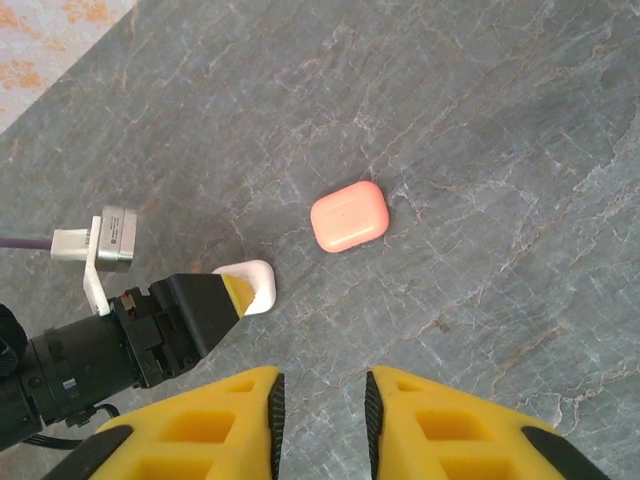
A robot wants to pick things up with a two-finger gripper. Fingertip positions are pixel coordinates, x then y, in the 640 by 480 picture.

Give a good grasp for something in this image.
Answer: [[341, 180], [365, 258]]

